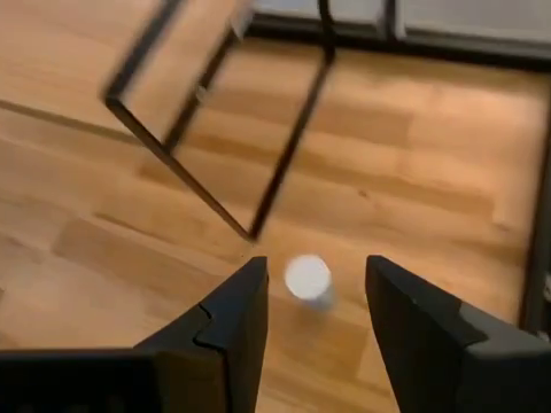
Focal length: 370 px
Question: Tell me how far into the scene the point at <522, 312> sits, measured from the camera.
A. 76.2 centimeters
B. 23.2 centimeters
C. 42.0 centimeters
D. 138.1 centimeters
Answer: B

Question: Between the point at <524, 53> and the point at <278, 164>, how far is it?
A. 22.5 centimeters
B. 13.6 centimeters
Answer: A

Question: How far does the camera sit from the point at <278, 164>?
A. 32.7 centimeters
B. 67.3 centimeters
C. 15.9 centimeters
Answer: A

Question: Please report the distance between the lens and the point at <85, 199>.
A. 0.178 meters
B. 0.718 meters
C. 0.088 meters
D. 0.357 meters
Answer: D

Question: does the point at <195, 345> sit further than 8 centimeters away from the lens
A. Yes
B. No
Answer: B

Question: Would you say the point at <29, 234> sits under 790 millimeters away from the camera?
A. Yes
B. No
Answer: A

